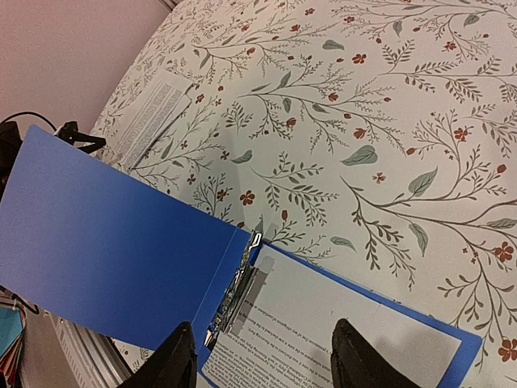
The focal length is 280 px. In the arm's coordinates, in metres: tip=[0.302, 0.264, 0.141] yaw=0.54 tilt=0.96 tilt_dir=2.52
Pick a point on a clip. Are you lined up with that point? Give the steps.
Clip: at (236, 294)
Where the gripper would land, going straight down: (345, 315)
Gap right in the image ≈ -0.097 m
Gap up in the image ≈ 0.023 m
Image right, in the arm's axes = (cos(yaw), sin(yaw)) = (cos(0.54), sin(0.54)) = (0.858, 0.514)
Image up, in the arm's axes = (-sin(yaw), cos(yaw)) = (-0.514, 0.858)
Move = gap right · image right + gap up · image up = -0.097 · (0.858, 0.514) + 0.023 · (-0.514, 0.858) = (-0.095, -0.030) m
New position = tip + move = (0.302, 0.264) + (-0.095, -0.030) = (0.207, 0.234) m
Length of the move = √((-0.095)² + (-0.030)²) = 0.100 m
Lined up (within 0.02 m)? 0.100 ≥ 0.02, so no
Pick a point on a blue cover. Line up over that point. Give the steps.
Blue cover: at (89, 234)
Where the gripper would land, going straight down: (345, 315)
Gap right in the image ≈ -0.186 m
Gap up in the image ≈ 0.066 m
Image right, in the arm's axes = (cos(yaw), sin(yaw)) = (cos(0.54), sin(0.54)) = (0.858, 0.514)
Image up, in the arm's axes = (-sin(yaw), cos(yaw)) = (-0.514, 0.858)
Move = gap right · image right + gap up · image up = -0.186 · (0.858, 0.514) + 0.066 · (-0.514, 0.858) = (-0.194, -0.039) m
New position = tip + move = (0.302, 0.264) + (-0.194, -0.039) = (0.108, 0.225) m
Length of the move = √((-0.194)² + (-0.039)²) = 0.198 m
Already lined up (within 0.02 m)? 0.198 ≥ 0.02, so no
